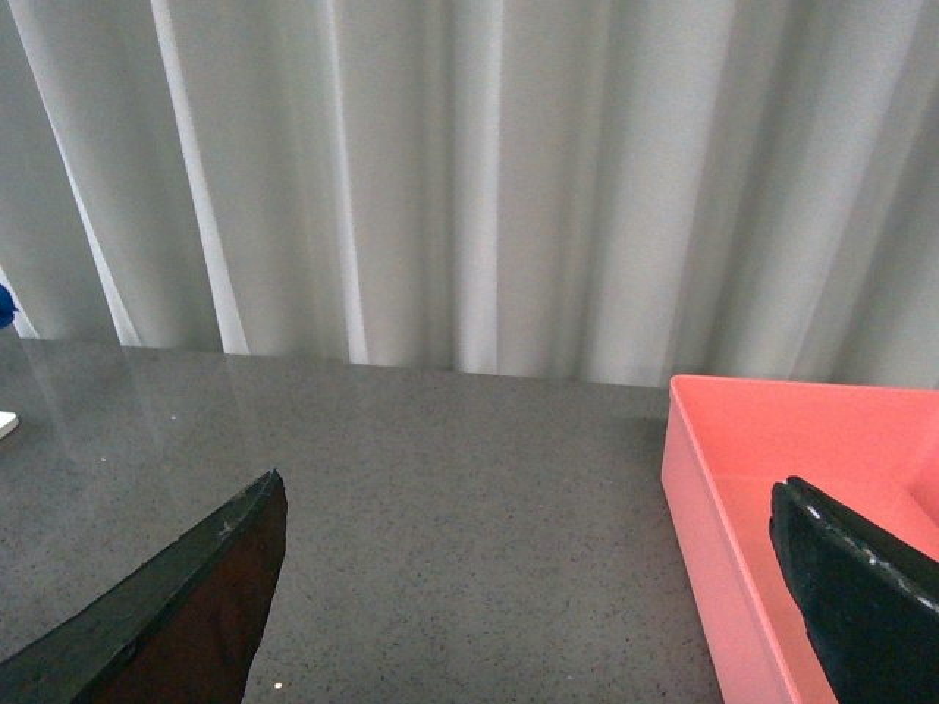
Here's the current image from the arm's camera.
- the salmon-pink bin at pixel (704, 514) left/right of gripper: Right.
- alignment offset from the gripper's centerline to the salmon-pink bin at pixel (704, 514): Right by 15.3 centimeters; down by 22.2 centimeters.
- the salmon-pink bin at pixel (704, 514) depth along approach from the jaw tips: 21.8 centimeters.
